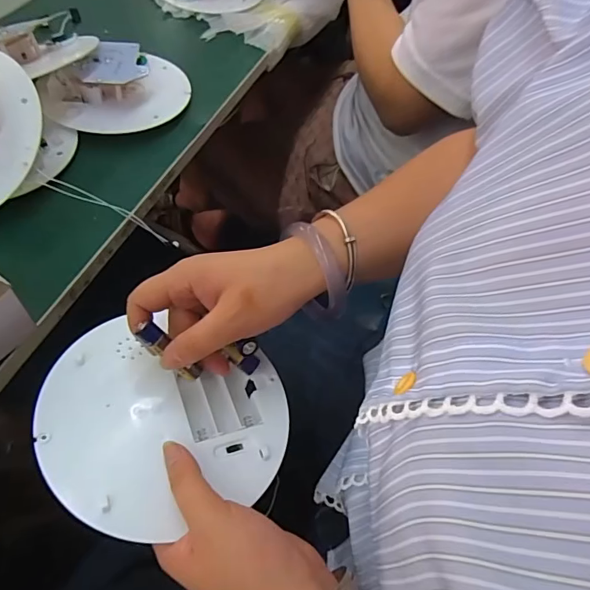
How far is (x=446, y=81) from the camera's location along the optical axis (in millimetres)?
476

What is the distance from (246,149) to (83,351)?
1.879 feet

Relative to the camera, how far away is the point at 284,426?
28.8 centimetres

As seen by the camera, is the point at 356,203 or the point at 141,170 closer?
the point at 356,203

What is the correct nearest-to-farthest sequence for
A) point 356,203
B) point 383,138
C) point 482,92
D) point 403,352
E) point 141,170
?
point 403,352
point 482,92
point 356,203
point 141,170
point 383,138

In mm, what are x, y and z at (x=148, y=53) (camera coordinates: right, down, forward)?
(-166, -271, 490)

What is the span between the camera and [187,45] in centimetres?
52.5

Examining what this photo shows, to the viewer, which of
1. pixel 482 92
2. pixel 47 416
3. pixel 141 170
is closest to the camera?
pixel 47 416

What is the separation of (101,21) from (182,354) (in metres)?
0.473

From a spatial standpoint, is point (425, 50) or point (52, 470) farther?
point (425, 50)

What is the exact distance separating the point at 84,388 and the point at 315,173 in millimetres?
527

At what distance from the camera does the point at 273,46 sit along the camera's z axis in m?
0.544

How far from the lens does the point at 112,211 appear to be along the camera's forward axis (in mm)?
365

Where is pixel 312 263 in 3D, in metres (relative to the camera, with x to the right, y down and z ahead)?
(0.009, -0.019, 0.279)

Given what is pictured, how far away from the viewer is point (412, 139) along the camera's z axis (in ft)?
2.010

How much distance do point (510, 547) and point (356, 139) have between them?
568 mm

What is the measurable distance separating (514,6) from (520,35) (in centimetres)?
1.7

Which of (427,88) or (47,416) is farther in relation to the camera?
(427,88)

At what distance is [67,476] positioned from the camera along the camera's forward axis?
0.234 meters

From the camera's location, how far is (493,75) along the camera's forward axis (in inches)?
11.16

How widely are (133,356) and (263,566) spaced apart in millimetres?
150

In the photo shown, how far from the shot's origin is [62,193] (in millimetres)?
351

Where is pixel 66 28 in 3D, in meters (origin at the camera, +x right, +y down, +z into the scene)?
(-0.265, -0.308, 0.497)
